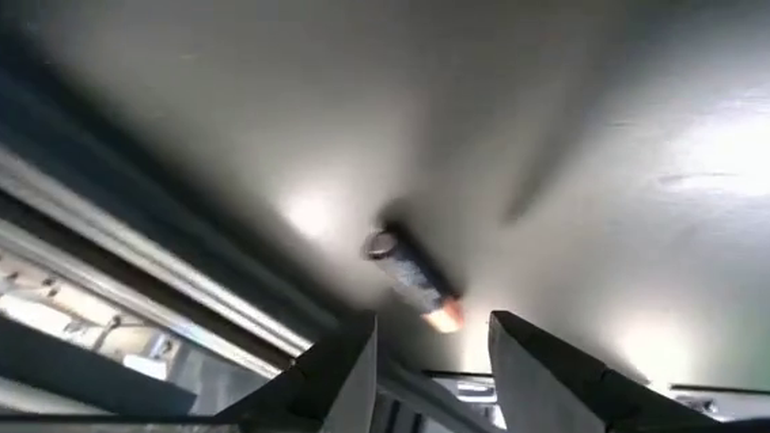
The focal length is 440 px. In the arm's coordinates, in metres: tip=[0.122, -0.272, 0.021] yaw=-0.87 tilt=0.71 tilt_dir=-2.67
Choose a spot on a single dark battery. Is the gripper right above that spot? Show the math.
Single dark battery: pixel (412, 277)
Where the gripper would land: (445, 238)
Offset right in the picture ≈ -0.006 m
Offset up in the picture ≈ 0.000 m
Picture right, in the arm's axes = (cos(yaw), sin(yaw)) = (cos(-0.87), sin(-0.87)) = (0.645, -0.764)
Picture up, in the arm's axes = (-sin(yaw), cos(yaw)) = (0.764, 0.645)
Move = offset right · picture right + offset up · picture up = -0.006 · (0.645, -0.764) + 0.000 · (0.764, 0.645) = (-0.004, 0.005) m
New position = tip + move = (0.122, -0.272) + (-0.004, 0.005) = (0.118, -0.267) m
Length of the move = √((-0.004)² + 0.005²) = 0.006 m
Lined up (within 0.02 m)? 0.006 < 0.02, so yes
